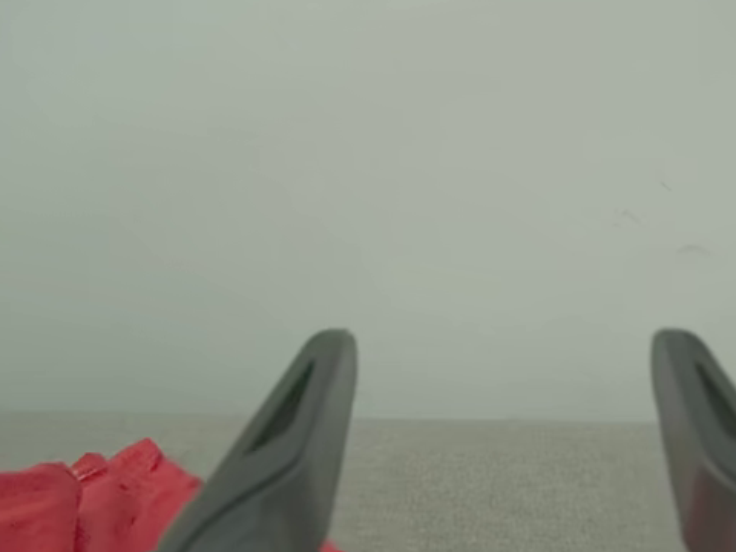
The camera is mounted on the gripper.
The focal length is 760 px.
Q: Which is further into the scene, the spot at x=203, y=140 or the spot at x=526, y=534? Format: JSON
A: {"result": "spot at x=203, y=140"}
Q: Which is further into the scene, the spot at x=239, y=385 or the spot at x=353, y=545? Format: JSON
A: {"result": "spot at x=239, y=385"}
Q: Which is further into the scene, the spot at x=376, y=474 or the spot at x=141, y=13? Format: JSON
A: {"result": "spot at x=141, y=13"}
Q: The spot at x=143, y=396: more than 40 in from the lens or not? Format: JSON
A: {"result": false}
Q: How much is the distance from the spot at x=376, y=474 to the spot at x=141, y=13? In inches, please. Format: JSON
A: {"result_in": 15.2}
